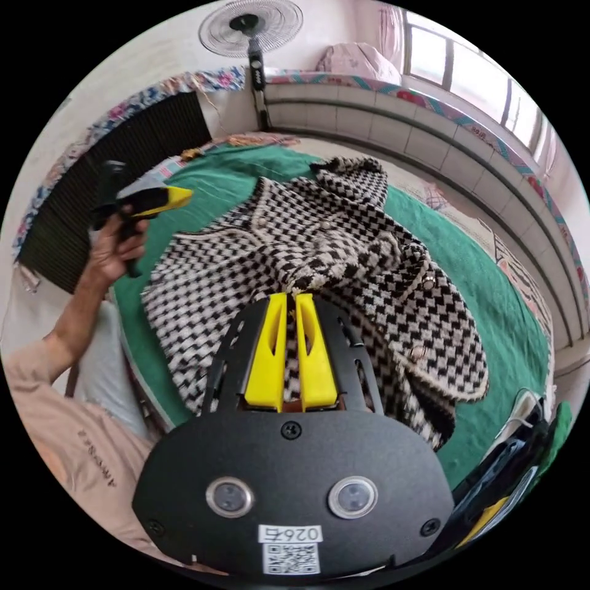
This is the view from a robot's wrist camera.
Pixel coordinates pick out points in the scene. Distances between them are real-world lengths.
How long would a straight line from the spot at (x=362, y=235) to the spot at (x=211, y=332) be? Tell me briefly.

Best guess: 38 centimetres.

For the log: distance between the spot at (x=280, y=178) and the spot at (x=306, y=182)? Tell me briefly.

They're about 19 centimetres apart.

What depth would a depth sensor at the camera report for the spot at (x=450, y=263)? Tell me briefly.

The spot at (x=450, y=263) sits about 35 centimetres away.

What's the depth of the spot at (x=362, y=235) in this frame? Tell me briefly.

Depth: 38 centimetres.

